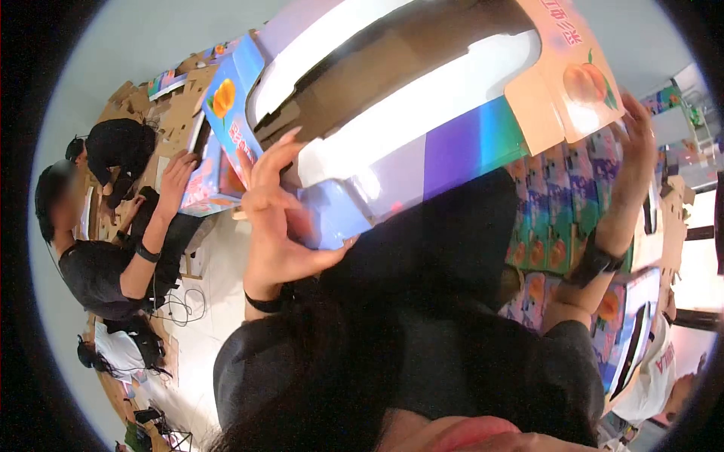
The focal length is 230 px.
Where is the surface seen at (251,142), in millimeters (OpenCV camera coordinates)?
(-132, -83, 200)

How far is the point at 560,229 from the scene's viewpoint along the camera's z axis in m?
0.483

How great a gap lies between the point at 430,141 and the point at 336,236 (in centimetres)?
12.1

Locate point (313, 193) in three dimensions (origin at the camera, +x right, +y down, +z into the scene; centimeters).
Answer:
(-6.0, -2.7, 20.0)

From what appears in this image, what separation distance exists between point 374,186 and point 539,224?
2.030 ft

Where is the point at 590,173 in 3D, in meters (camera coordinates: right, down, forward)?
(0.486, -0.115, 0.357)

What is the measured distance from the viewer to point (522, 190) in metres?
0.675

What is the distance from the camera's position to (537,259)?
1.893 ft

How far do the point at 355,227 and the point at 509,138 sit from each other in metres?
0.149

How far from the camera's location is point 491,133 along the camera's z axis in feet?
0.490

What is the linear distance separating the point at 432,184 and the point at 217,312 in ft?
3.855

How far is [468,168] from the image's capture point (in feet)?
0.550

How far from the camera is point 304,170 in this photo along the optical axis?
196 millimetres

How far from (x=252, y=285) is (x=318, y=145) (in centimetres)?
16.9

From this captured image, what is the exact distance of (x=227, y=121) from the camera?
0.195 m

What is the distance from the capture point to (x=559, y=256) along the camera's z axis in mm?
475

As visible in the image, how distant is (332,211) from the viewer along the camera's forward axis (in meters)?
0.202
